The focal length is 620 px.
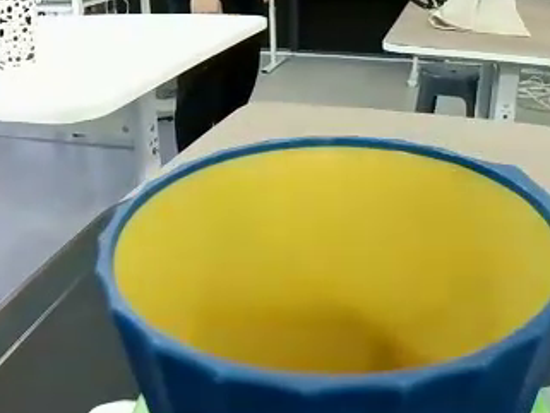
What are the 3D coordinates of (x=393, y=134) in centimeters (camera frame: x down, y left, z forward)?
(-6.0, -9.8, 50.6)

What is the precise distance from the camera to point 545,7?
1.928 metres

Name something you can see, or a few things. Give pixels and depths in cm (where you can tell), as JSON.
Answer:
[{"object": "mug", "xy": [355, 336]}, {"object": "black-and-white patterned lidded cup", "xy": [7, 2], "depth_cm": 73.0}]

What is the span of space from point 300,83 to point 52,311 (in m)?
3.637

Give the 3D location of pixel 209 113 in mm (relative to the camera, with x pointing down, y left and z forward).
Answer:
(-313, 225, 2096)

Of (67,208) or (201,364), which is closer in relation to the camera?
(201,364)

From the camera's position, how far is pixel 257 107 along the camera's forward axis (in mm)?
577

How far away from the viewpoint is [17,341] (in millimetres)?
265

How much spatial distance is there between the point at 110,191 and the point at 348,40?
2.388 metres

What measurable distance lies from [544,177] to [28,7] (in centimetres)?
66.4

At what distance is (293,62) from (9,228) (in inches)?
103.64

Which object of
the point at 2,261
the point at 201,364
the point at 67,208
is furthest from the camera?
the point at 67,208

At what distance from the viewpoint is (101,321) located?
0.281m

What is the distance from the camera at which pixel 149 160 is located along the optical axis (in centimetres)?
92.0

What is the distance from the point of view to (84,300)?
29.6cm

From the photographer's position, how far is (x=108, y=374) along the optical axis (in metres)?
0.248

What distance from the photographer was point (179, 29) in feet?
3.209
